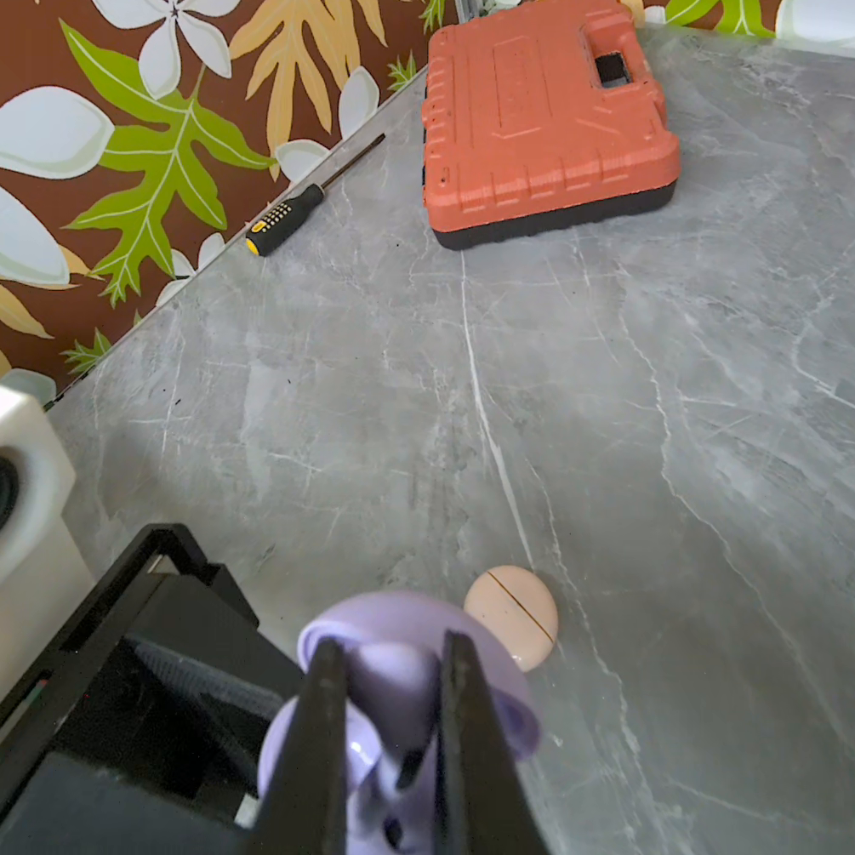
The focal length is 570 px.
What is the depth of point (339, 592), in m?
0.36
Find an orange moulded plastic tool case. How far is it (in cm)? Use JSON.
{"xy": [552, 148], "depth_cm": 44.3}
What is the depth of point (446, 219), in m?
0.46
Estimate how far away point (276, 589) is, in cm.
37.4
